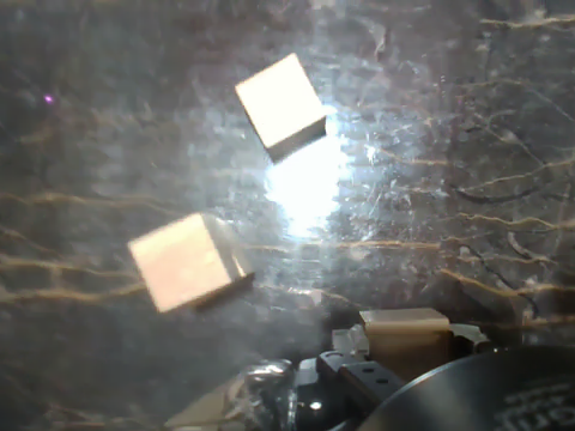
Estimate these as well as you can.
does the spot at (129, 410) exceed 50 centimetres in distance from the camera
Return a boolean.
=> False
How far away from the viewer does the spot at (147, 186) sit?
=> Approx. 27.1 centimetres.
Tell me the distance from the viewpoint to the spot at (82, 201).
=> Approx. 27.3 centimetres.
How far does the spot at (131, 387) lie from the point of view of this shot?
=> Approx. 27.1 centimetres.
